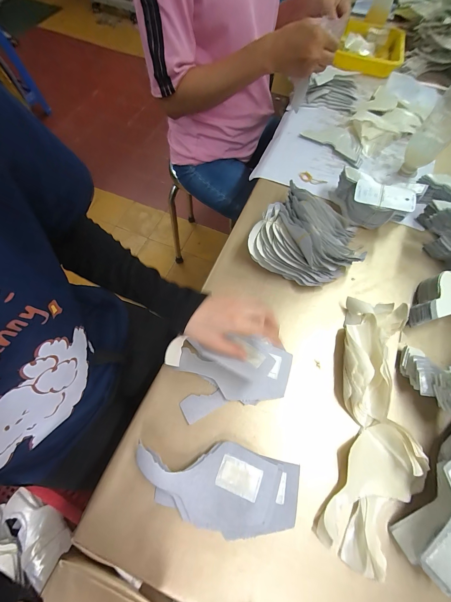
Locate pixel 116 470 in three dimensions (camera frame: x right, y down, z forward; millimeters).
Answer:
(-145, 225, 339)

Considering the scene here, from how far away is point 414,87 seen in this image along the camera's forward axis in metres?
0.679

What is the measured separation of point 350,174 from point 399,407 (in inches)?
15.72

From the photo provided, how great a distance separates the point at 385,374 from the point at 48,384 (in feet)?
1.403

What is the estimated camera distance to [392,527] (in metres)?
0.319

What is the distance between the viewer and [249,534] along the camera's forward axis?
0.315 m

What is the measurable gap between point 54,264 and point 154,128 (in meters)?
1.587

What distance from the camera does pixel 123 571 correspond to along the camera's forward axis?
299 mm

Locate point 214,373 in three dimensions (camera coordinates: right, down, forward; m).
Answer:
(-0.016, 0.108, 0.379)

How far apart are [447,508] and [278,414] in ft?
0.680

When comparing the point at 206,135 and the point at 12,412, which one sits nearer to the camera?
the point at 12,412

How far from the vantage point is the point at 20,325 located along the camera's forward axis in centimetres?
22.2

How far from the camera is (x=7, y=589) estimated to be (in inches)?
9.78

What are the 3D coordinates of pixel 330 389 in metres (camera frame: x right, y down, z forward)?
(0.163, 0.138, 0.396)

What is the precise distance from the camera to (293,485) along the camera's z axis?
339mm

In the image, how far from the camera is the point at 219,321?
1.023 feet

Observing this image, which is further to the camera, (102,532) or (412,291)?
(412,291)

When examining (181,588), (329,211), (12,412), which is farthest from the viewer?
(329,211)

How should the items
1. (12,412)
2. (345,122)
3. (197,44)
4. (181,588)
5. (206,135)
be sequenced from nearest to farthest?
(12,412), (181,588), (197,44), (345,122), (206,135)

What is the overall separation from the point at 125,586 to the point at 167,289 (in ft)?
1.142

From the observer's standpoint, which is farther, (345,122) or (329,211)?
(345,122)

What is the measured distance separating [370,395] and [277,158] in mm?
505

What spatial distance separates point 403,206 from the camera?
0.446m
